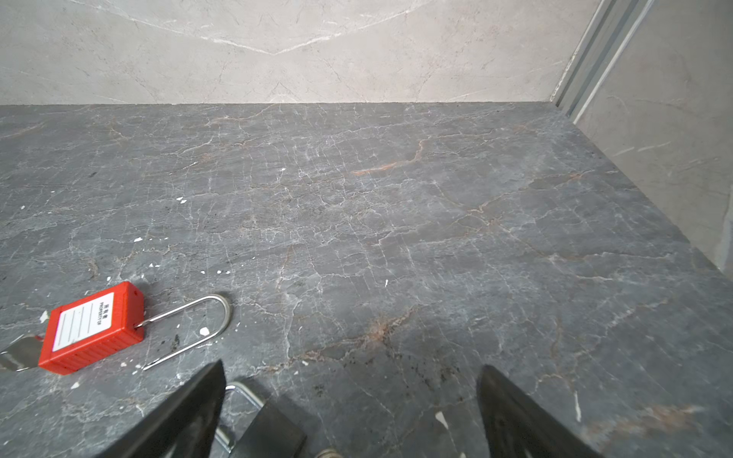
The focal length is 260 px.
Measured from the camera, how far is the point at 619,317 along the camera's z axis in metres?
0.182

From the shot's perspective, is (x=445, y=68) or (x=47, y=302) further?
(x=445, y=68)

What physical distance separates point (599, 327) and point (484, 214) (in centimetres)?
11.2

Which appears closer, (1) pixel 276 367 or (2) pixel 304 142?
(1) pixel 276 367

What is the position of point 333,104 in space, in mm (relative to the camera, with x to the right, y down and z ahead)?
(-27, -181, 397)

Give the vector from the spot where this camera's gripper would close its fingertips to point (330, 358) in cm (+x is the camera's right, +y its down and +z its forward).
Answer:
(-1.2, 2.9, 7.5)

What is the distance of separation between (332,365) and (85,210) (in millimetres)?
296

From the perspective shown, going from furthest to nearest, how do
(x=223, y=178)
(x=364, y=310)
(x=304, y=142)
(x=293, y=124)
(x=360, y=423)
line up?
(x=293, y=124), (x=304, y=142), (x=223, y=178), (x=364, y=310), (x=360, y=423)

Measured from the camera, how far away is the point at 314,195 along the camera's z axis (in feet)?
0.883

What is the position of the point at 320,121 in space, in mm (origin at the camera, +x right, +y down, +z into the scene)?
(-43, -143, 365)

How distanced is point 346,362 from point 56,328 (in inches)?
7.39

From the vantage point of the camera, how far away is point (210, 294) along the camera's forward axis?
20.0 centimetres

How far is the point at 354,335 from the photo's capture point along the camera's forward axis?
0.586ft

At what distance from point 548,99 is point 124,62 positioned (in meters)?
0.658

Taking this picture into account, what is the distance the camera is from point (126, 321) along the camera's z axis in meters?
0.169

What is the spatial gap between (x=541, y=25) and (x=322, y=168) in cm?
34.3

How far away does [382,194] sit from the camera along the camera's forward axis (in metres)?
0.268

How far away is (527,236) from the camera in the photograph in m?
0.229

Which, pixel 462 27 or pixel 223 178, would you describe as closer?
pixel 223 178

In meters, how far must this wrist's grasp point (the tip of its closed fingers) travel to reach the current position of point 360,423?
0.076

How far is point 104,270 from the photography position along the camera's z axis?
0.217 metres

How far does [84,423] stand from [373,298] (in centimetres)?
18.7

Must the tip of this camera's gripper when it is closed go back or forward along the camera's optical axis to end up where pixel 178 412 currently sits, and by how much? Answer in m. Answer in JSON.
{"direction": "back", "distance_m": 0.026}

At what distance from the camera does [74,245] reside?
9.27 inches

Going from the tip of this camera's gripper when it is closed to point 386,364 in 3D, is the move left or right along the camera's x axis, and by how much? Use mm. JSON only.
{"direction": "right", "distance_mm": 24}

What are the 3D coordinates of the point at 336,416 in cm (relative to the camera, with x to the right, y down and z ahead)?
(-0.8, 10.2, 15.0)

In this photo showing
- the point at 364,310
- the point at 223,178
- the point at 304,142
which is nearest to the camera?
the point at 364,310
